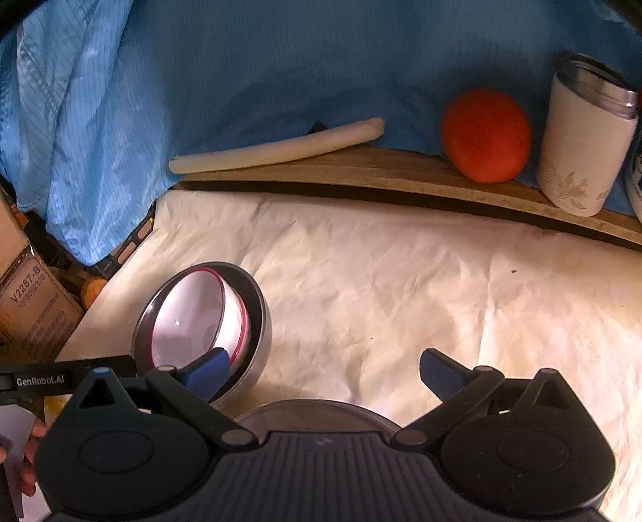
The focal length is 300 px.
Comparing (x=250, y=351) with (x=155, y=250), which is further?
(x=155, y=250)

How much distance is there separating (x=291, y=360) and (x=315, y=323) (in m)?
0.036

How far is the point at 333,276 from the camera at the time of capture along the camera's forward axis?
0.257 metres

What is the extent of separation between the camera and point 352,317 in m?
0.232

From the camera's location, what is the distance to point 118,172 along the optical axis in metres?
0.251

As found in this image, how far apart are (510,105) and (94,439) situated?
0.836 feet

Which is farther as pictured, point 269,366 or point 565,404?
point 269,366

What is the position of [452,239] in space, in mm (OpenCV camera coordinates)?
(112, -35, 242)

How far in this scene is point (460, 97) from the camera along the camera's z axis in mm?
169

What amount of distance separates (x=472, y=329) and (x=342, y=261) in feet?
0.410

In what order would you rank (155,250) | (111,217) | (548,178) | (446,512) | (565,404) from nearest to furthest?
1. (446,512)
2. (565,404)
3. (548,178)
4. (111,217)
5. (155,250)

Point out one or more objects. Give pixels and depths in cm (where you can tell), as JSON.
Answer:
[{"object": "orange fruit", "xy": [486, 135], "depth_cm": 15.8}, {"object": "white flask", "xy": [582, 145]}, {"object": "wooden ledge", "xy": [361, 169], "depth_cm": 23.4}, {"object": "white stick", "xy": [277, 147], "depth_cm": 25.0}, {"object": "steel bowl", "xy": [259, 329], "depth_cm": 18.9}]

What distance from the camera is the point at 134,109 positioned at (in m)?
0.212

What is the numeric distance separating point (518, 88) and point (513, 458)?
226 mm

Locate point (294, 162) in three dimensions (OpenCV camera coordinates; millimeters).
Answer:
(-27, -106, 258)

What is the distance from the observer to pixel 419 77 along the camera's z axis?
0.623 ft

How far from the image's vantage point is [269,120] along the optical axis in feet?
0.916

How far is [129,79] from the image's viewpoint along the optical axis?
0.187 metres
